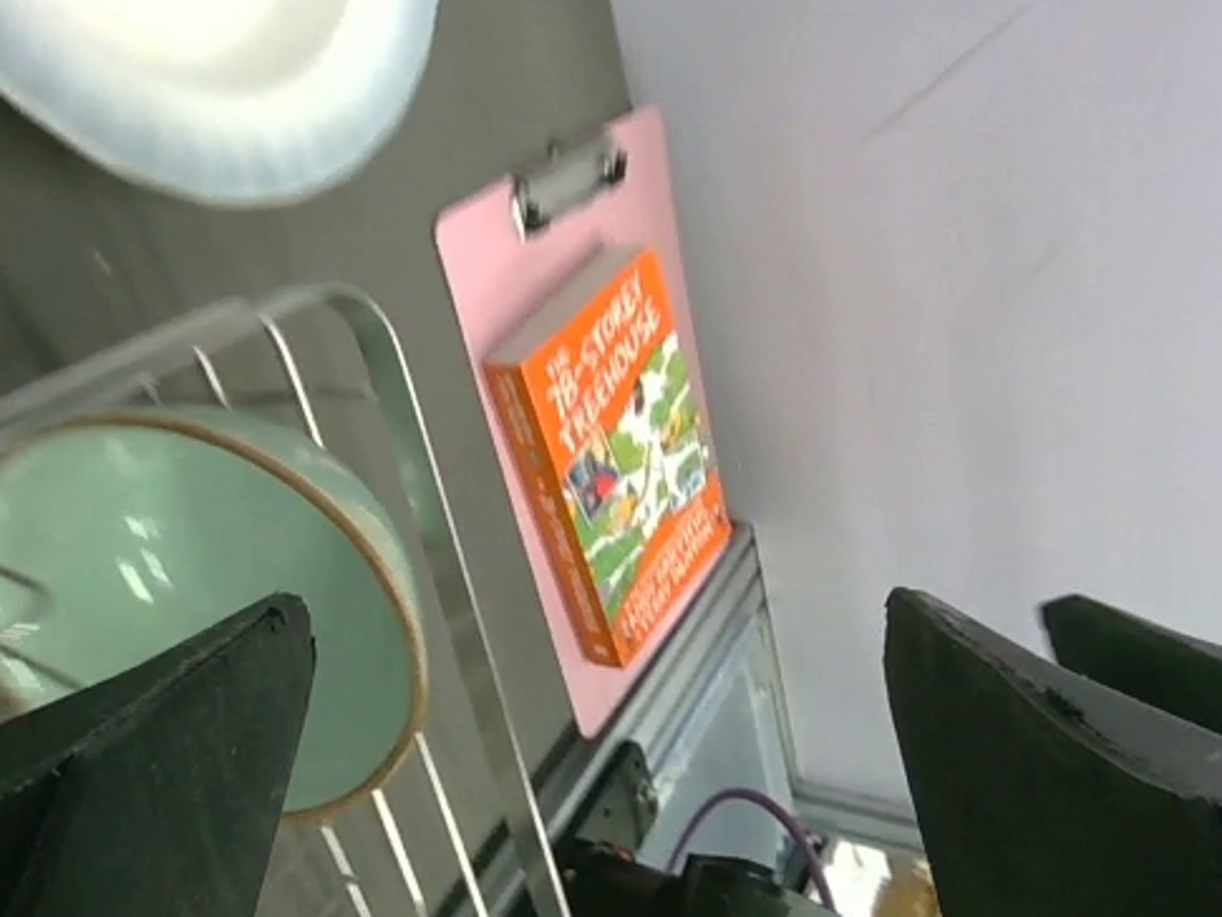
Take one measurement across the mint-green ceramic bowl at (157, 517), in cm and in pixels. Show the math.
Real size ≈ 10.7 cm
Edges: (10, 452), (425, 700)
Apparent size = √((425 - 10)² + (700 - 452)²) = 483 px
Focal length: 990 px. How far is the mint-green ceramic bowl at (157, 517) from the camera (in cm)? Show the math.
Depth = focal length · real size / apparent size = 990 · 10.7 / 483 = 21.9 cm
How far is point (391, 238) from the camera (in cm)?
40.7
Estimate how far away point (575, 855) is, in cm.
54.3
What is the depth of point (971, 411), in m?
0.612
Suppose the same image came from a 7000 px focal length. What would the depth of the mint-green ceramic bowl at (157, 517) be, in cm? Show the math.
Depth = focal length · real size / apparent size = 7000 · 10.7 / 483 = 155.1 cm
